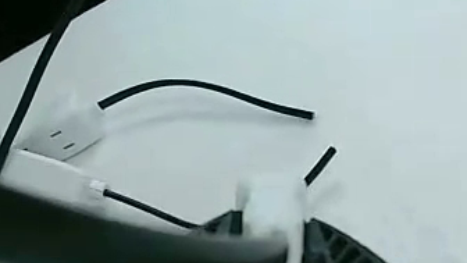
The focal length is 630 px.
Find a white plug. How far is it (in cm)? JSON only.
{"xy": [71, 125], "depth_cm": 33.9}
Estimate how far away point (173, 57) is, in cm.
37.5
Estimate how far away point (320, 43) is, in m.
0.339
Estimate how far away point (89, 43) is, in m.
0.411
